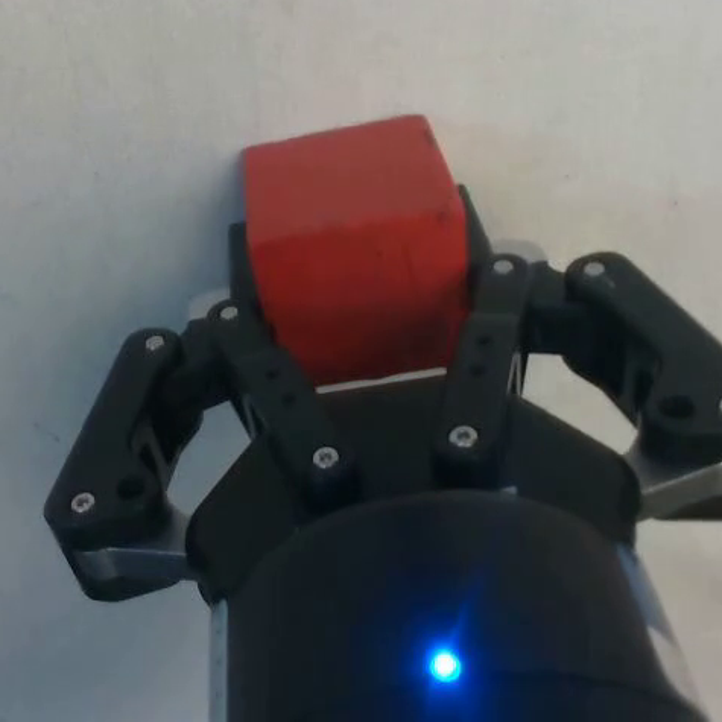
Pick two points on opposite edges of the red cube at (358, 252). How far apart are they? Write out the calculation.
Physical size ≈ 4.7 cm
Edge pixels: (252, 271), (467, 234)
Size in the image = sqrt((467 - 252)^2 + (271 - 234)^2) = 218 px
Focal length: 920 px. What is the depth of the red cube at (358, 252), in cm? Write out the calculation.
Depth = focal length * physical size / size in the image = 920 * 4.7 / 218 = 19.8 cm
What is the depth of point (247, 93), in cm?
24.0
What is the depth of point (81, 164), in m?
0.249
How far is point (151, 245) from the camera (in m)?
0.265
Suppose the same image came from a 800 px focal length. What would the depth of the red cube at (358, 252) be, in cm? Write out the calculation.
Depth = focal length * physical size / size in the image = 800 * 4.7 / 218 = 17.2 cm
